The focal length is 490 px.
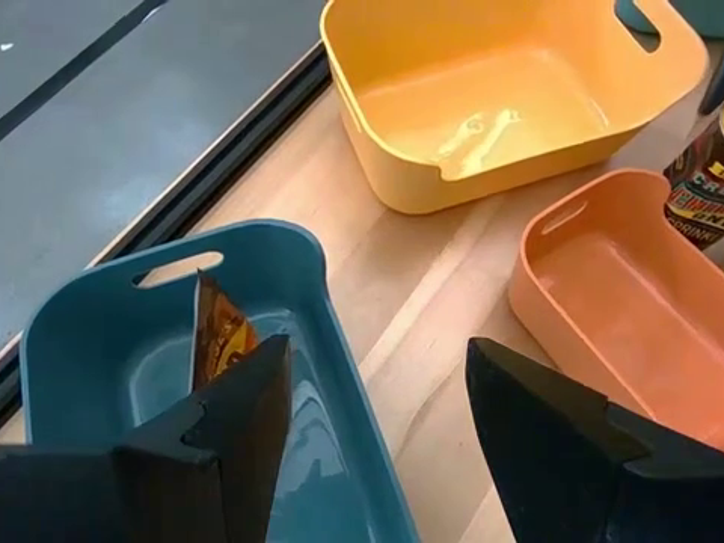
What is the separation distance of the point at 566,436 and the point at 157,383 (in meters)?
0.257

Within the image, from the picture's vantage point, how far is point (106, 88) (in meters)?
1.492

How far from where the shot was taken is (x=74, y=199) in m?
1.315

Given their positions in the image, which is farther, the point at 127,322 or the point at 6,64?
the point at 6,64

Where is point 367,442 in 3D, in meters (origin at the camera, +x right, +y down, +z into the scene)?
(0.002, 0.085, 0.243)

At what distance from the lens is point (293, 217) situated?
1.091ft

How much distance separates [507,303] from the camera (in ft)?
1.018

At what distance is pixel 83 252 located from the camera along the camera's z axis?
1.248 metres

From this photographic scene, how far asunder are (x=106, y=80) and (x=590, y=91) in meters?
1.577

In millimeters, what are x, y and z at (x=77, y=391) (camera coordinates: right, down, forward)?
(-144, 61, 234)

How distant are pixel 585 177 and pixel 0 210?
151.3 cm

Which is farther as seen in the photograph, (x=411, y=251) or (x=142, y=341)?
(x=411, y=251)

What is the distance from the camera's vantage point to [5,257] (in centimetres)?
123.5

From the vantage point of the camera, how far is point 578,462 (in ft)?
0.223

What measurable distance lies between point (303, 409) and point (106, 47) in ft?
5.727

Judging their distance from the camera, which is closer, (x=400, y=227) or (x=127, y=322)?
(x=127, y=322)

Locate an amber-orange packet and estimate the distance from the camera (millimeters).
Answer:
(219, 326), 189 millimeters

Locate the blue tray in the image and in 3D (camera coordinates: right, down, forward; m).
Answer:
[138,355], at (-0.133, 0.050, 0.278)

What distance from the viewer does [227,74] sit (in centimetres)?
152.3
